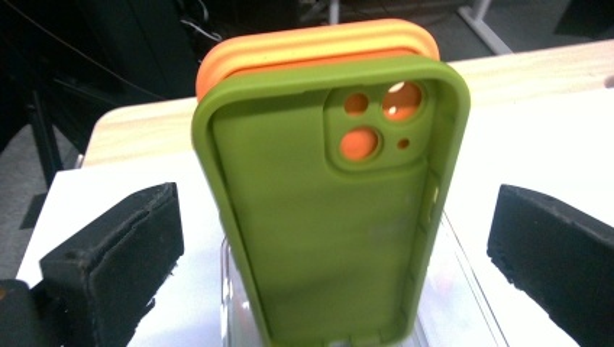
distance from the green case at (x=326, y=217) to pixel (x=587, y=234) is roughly 0.07 metres
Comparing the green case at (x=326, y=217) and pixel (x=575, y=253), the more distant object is the green case at (x=326, y=217).
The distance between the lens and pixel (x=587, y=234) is 0.06 metres.
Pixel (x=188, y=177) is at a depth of 0.25 metres.
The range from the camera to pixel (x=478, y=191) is 0.23 metres.
